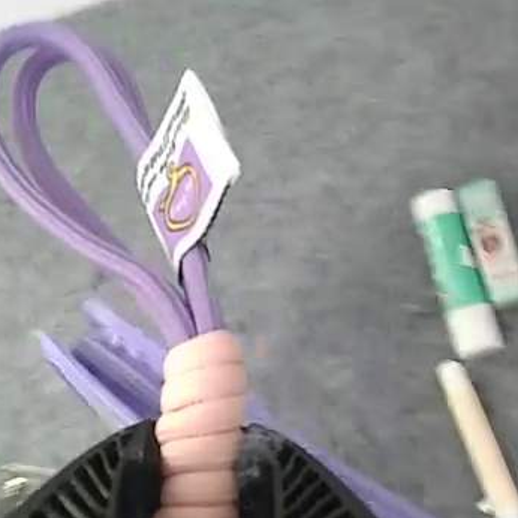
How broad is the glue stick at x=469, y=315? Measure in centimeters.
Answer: Approximately 1.9 centimeters.
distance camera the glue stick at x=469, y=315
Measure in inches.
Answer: Close to 11.8 inches.
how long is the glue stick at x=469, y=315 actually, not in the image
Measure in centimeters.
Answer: About 7.7 centimeters, I think.
